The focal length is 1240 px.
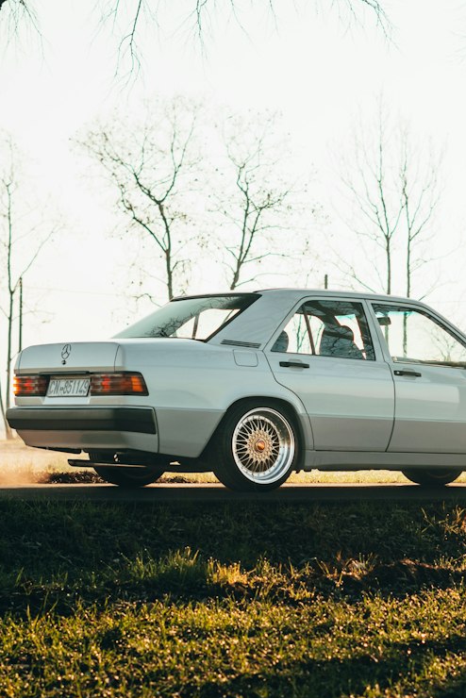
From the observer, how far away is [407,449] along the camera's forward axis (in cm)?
1057

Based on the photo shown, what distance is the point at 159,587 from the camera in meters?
7.28

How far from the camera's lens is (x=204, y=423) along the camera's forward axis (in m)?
9.32

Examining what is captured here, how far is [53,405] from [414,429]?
3118mm

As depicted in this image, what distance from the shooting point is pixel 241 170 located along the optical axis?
38403 millimetres

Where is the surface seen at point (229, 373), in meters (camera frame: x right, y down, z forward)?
(-0.02, 0.19, 9.42)

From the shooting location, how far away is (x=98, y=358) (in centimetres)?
920

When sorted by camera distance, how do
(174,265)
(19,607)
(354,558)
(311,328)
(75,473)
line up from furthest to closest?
1. (174,265)
2. (75,473)
3. (311,328)
4. (354,558)
5. (19,607)

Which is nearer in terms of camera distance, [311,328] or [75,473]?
[311,328]

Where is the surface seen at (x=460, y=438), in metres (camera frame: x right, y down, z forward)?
(2.02, 0.79, 10.89)

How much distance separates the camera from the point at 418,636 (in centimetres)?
648

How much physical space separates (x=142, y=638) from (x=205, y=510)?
9.37 ft

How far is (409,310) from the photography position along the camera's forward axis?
11014mm

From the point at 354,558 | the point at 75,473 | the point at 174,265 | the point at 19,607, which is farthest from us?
the point at 174,265

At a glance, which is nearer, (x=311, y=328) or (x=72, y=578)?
(x=72, y=578)

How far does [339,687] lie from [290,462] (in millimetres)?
4439

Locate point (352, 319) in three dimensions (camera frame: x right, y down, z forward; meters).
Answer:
(1.02, -0.25, 10.59)

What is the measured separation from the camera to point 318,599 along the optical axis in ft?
23.7

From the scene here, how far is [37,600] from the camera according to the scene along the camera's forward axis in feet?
22.9

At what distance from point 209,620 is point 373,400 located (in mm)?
4031

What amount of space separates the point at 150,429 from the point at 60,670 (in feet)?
11.2

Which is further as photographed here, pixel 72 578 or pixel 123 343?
pixel 123 343

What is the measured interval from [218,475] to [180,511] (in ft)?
1.95
